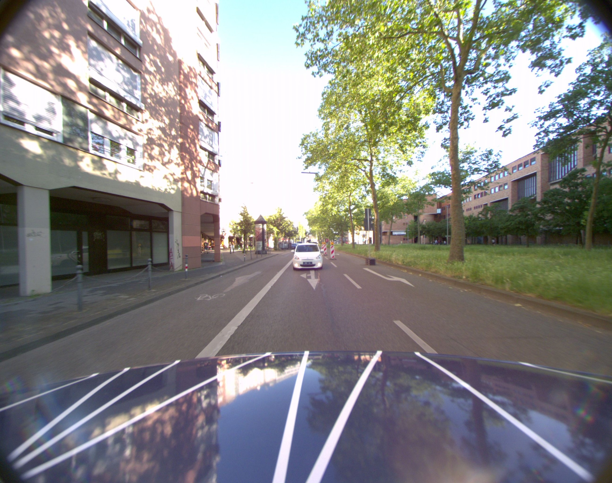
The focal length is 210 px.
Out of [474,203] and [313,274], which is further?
[474,203]

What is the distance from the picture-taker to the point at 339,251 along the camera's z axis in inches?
1350

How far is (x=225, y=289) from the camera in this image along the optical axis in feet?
26.8

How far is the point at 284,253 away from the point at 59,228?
80.1 ft

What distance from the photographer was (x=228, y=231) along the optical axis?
56945mm

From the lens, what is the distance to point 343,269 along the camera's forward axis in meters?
13.4

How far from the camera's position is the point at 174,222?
11.3 m

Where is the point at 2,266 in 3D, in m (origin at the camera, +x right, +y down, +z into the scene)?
(-10.38, 0.77, 7.33)

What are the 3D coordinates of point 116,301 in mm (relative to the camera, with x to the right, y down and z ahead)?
(-5455, 1651, 6149)

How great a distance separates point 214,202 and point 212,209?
0.55 metres

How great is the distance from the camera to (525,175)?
49.4 meters

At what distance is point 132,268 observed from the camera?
38.1ft

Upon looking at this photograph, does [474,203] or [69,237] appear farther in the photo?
[474,203]

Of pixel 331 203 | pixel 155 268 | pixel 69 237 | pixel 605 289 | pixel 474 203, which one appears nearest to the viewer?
pixel 605 289

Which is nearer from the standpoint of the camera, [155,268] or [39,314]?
[39,314]

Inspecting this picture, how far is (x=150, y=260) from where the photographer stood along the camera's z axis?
12696mm

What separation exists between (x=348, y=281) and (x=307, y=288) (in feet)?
6.98

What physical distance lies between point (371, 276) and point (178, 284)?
27.9 ft

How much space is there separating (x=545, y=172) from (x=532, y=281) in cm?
6041

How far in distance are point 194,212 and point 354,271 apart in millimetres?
9760

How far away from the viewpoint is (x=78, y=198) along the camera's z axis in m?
8.29

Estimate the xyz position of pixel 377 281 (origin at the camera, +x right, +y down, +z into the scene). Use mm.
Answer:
(2964, 1590, 9004)

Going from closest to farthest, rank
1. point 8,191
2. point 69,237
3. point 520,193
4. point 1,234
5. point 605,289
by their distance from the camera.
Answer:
point 605,289
point 8,191
point 1,234
point 69,237
point 520,193
